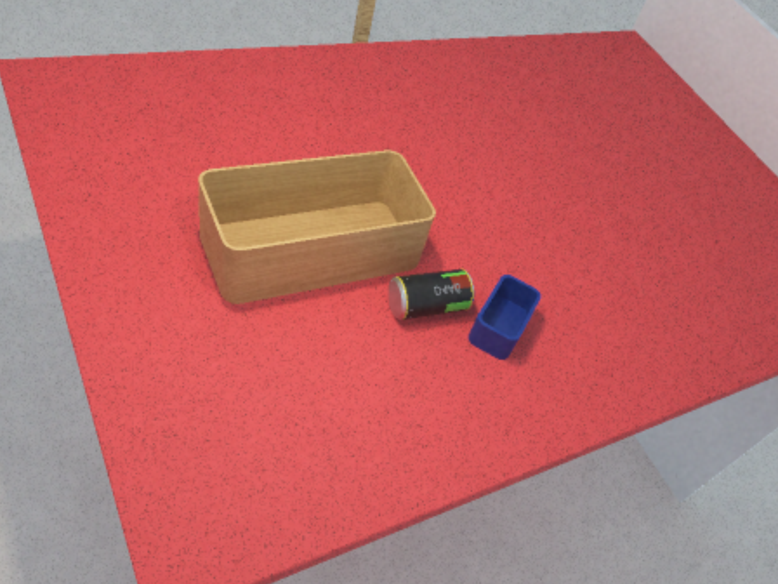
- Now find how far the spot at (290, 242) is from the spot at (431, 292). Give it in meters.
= 0.221
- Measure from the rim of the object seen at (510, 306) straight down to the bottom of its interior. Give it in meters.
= 0.048
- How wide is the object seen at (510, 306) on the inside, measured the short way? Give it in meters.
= 0.060
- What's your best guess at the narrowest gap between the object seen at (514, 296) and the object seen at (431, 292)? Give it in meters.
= 0.017
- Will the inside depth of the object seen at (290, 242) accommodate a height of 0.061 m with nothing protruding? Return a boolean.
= True
